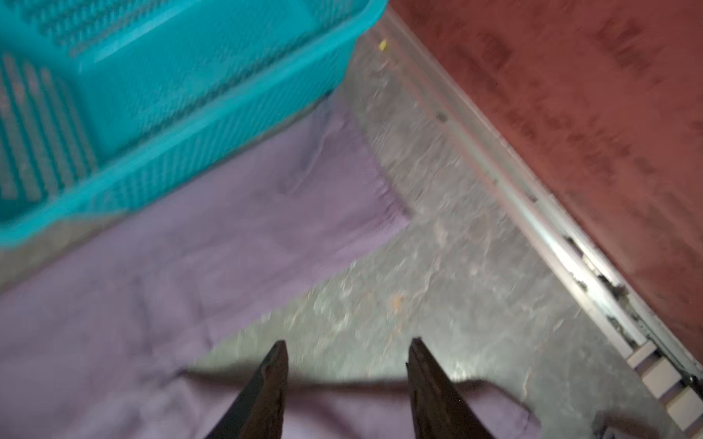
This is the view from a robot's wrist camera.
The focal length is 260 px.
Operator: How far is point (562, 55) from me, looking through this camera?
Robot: 212mm
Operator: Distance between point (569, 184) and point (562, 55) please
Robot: 132mm
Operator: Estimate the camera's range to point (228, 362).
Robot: 261mm
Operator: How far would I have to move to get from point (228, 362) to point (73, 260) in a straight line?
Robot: 206mm
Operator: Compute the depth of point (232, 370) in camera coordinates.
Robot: 259mm
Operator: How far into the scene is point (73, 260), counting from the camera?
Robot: 281mm
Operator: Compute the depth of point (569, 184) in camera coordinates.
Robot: 287mm
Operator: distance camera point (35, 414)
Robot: 262mm
